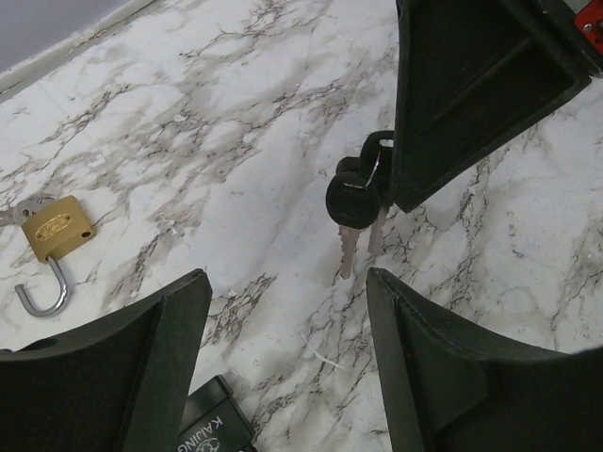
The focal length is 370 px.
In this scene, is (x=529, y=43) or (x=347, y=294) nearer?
(x=529, y=43)

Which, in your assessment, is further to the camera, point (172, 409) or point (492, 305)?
point (492, 305)

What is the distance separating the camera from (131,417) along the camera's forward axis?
0.267 ft

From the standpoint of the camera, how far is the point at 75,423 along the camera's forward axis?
2.49 inches

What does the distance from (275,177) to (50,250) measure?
19.4cm

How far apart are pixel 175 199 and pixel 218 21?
220 millimetres

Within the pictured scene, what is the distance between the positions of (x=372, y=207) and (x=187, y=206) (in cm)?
20.3

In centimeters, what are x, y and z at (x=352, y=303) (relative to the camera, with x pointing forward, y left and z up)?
(29.0, -3.8, -5.7)

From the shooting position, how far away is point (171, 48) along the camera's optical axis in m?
0.392

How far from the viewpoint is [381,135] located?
164 mm

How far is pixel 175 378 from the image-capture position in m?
0.109

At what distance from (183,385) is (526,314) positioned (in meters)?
0.270

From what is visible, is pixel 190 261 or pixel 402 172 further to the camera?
pixel 190 261

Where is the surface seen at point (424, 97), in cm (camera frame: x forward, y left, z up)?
(14.3, -4.7, 5.2)

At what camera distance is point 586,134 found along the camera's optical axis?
1.128 feet

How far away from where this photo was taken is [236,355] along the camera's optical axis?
0.909ft

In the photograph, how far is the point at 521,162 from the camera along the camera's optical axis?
0.334m

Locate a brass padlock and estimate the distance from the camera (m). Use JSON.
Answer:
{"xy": [57, 229], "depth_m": 0.299}
